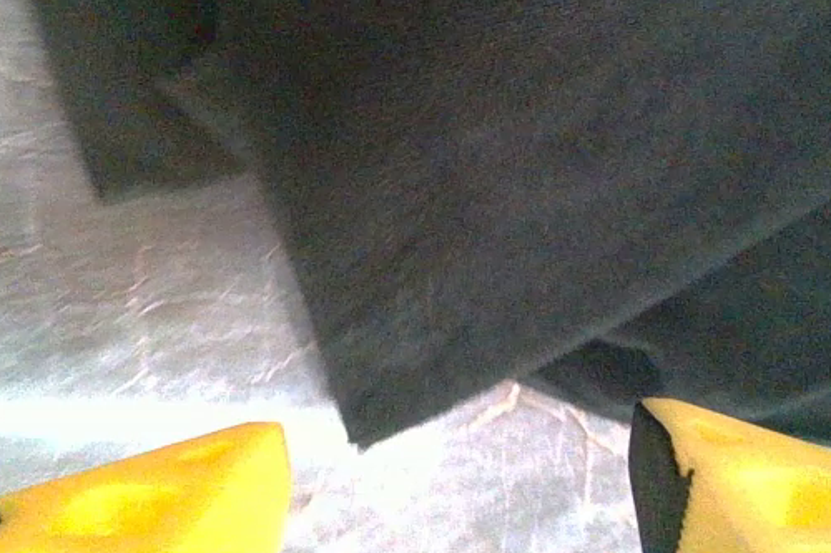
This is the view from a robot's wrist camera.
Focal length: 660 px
Operator: sideways offset the black t-shirt near (590, 93) vs gripper
Roughly is fine.
Robot: right: 3 centimeters
Operator: Seen from my wrist camera, is the black t-shirt near (590, 93) above or below my line, and how far? Roughly is fine.
Robot: up: 3 centimeters
